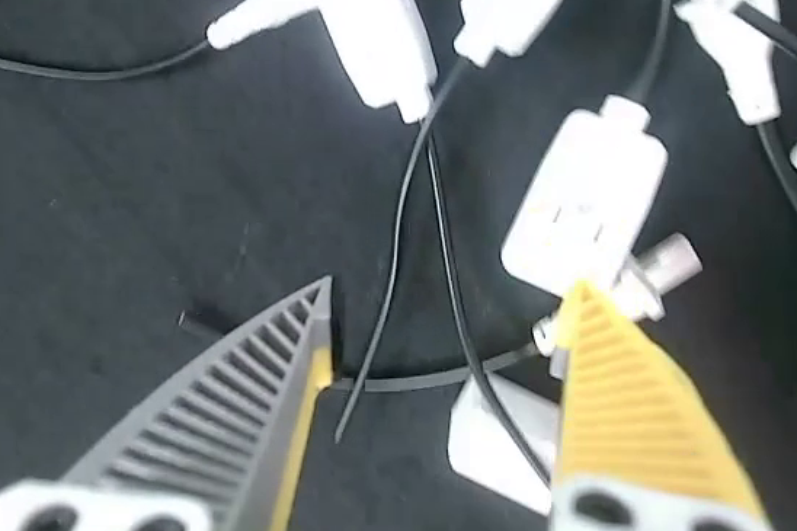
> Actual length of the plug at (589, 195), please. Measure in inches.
about 2.2 in
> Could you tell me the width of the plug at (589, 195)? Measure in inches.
about 1.2 in
